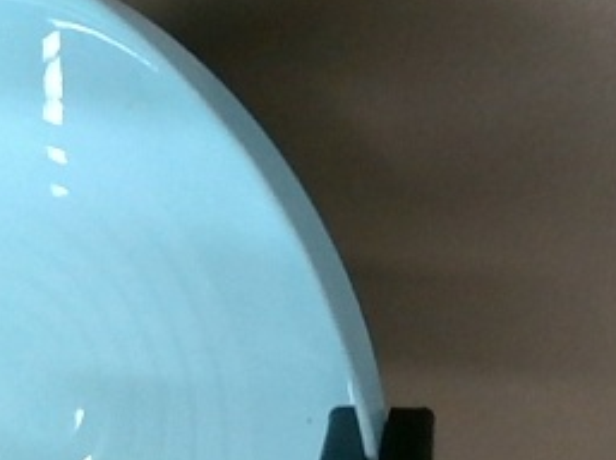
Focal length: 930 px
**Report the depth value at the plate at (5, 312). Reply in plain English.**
Seen from the camera, the plate at (5, 312) lies at a depth of 20.6 cm.

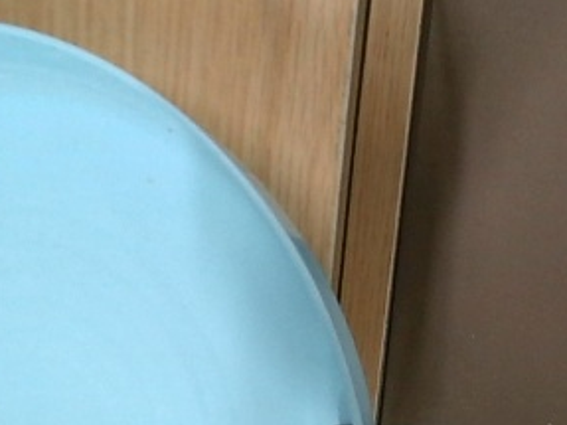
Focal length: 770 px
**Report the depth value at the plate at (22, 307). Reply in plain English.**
Seen from the camera, the plate at (22, 307) lies at a depth of 18.9 cm.

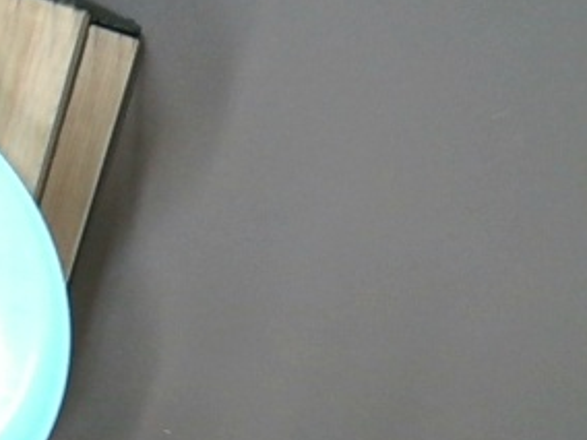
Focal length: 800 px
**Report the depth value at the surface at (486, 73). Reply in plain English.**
Seen from the camera, the surface at (486, 73) lies at a depth of 43.3 cm.

